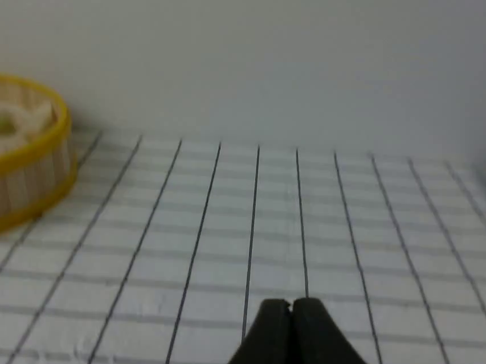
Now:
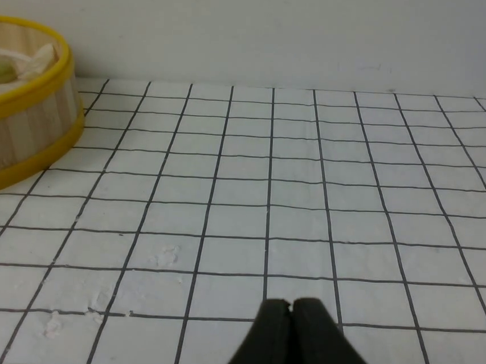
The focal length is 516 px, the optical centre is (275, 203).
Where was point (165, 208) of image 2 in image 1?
[151, 259]
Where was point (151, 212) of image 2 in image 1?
[137, 263]
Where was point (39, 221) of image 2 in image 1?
[29, 268]
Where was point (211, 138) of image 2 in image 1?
[197, 192]
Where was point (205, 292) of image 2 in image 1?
[186, 340]
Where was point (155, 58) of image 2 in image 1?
[148, 116]
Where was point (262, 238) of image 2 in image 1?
[242, 290]
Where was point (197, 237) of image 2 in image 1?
[180, 288]
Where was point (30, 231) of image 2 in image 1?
[21, 278]
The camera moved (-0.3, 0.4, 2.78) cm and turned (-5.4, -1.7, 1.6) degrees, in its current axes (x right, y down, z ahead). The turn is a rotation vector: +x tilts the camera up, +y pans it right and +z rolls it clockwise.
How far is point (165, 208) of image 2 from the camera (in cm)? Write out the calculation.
Match in image 1: (151, 259)
Lens distortion: small
With the camera's turn undone = (151, 259) rotated by (5.4, 1.7, -1.6) degrees = (169, 213)
Parallax in y = 213 - 208 = 5 px, too small to triangulate
Depth by eye ~ 40.5 cm
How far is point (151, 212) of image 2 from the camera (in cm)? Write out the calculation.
Match in image 1: (137, 263)
Lens distortion: small
With the camera's turn undone = (137, 263) rotated by (5.4, 1.7, -1.6) degrees = (155, 217)
Parallax in y = 217 - 212 = 5 px, too small to triangulate
Depth by eye ~ 40.0 cm
